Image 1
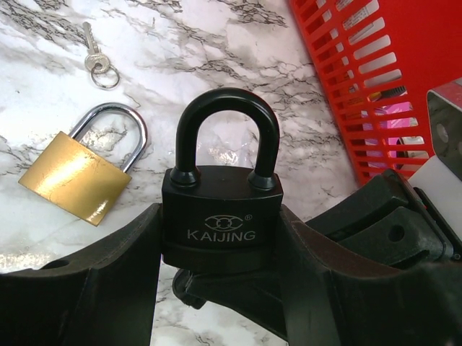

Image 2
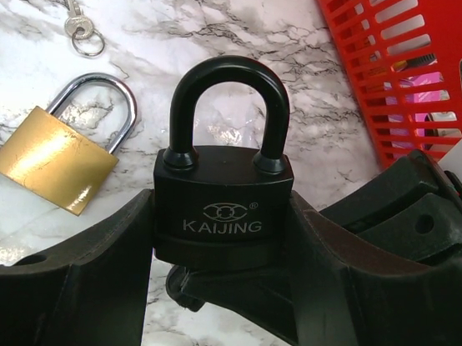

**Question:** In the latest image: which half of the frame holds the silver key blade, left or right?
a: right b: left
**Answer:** b

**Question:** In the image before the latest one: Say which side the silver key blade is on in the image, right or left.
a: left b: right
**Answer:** a

